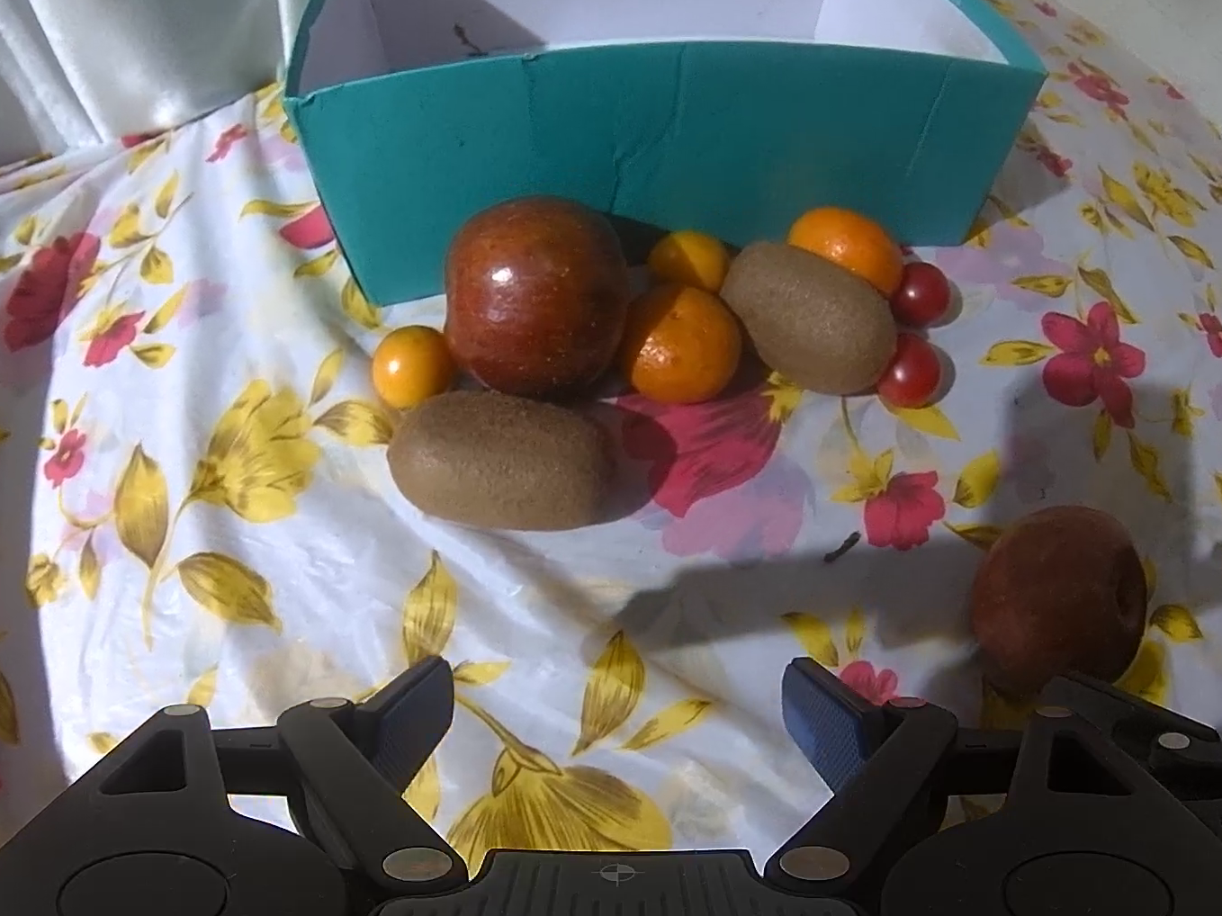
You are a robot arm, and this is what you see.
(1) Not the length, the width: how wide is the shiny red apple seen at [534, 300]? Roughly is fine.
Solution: 58 mm.
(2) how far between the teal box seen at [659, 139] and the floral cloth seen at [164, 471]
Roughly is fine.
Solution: 233 mm.
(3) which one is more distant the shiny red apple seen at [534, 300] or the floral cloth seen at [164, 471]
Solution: The floral cloth.
